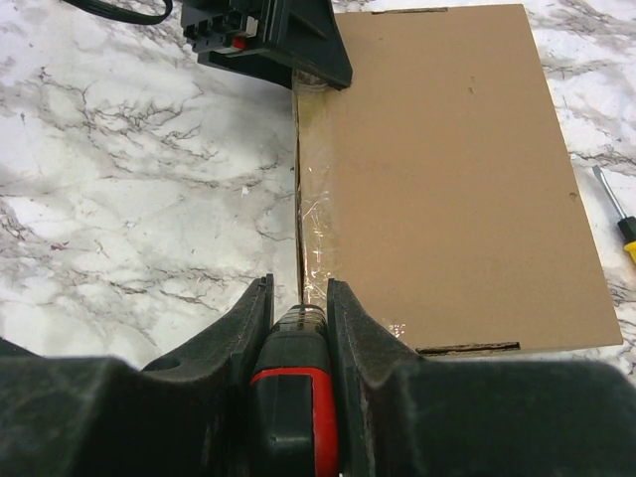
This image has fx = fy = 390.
**Question:** what is distance of pixel (383, 363) to the camera
No need to be exact.
**Answer:** around 7cm

**Question:** what is distance of pixel (10, 222) to the camera
No need to be exact.
**Answer:** around 31cm

**Question:** what is distance of pixel (304, 350) to the camera
No need to be exact.
**Answer:** around 10cm

**Question:** what is distance of pixel (20, 184) to the camera
No need to be exact.
**Answer:** around 33cm

